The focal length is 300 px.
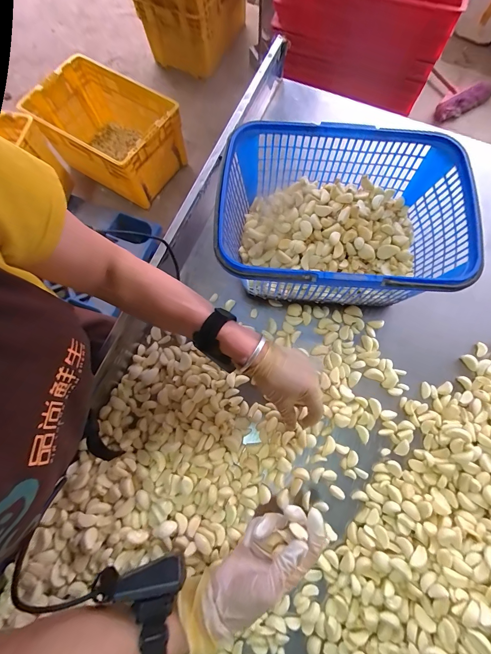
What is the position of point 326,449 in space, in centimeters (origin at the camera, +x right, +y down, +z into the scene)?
(12.2, 18.5, 44.9)

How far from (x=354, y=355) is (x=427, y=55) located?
1284 mm

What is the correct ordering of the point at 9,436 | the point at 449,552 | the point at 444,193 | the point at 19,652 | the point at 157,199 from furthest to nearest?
the point at 157,199 > the point at 444,193 > the point at 449,552 > the point at 19,652 > the point at 9,436

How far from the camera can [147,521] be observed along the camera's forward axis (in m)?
0.421

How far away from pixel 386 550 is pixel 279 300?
387mm

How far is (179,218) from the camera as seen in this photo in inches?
18.93

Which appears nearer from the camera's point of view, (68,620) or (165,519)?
(68,620)

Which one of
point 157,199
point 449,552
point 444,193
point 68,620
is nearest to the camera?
point 68,620

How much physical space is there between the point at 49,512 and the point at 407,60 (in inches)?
65.40

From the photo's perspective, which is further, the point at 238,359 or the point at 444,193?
the point at 444,193

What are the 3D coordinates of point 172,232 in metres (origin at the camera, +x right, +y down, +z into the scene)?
(-0.115, -0.150, 0.478)

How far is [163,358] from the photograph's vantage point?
48.1 centimetres

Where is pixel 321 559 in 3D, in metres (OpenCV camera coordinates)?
(0.106, 0.323, 0.417)

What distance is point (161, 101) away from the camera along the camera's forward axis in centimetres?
138.6

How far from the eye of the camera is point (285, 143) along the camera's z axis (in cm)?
43.8

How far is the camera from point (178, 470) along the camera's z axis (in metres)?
0.423

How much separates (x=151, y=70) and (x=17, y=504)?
7.860 feet

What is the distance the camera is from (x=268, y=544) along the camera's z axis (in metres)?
0.364

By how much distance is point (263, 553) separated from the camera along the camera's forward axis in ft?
1.203

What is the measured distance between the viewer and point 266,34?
189.2cm

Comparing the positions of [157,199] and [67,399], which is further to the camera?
[157,199]

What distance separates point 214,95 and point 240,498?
2.018 m

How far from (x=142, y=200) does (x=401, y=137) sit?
131.2 centimetres
